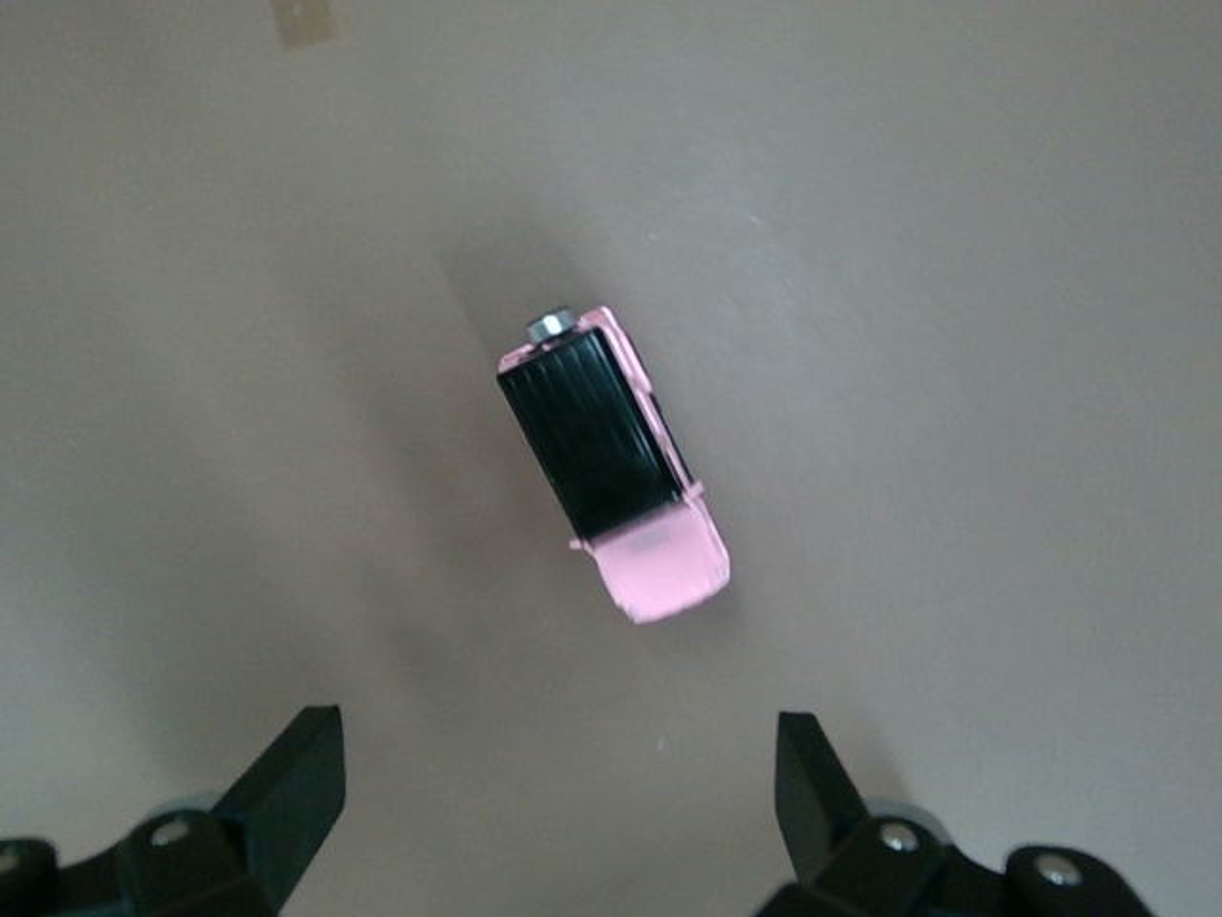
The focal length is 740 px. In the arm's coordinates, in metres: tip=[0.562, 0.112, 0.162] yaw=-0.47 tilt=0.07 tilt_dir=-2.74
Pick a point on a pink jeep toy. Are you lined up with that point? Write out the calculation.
Pink jeep toy: at (613, 470)
Spot straight below the gripper: (598, 567)
Error right in the picture ~ 0.007 m
Error up in the picture ~ 0.039 m
Picture right, in the arm's axes = (cos(yaw), sin(yaw)) = (cos(-0.47), sin(-0.47)) = (0.892, -0.453)
Picture up, in the arm's axes = (-sin(yaw), cos(yaw)) = (0.453, 0.892)
Move = error right * picture right + error up * picture up = 0.007 * (0.892, -0.453) + 0.039 * (0.453, 0.892) = (0.024, 0.032) m
New position = tip + move = (0.562, 0.112) + (0.024, 0.032) = (0.586, 0.144) m
Distance to move = sqrt(0.024**2 + 0.032**2) = 0.040 m
Lined up (within 0.02 m)? 0.040 >= 0.02, so no
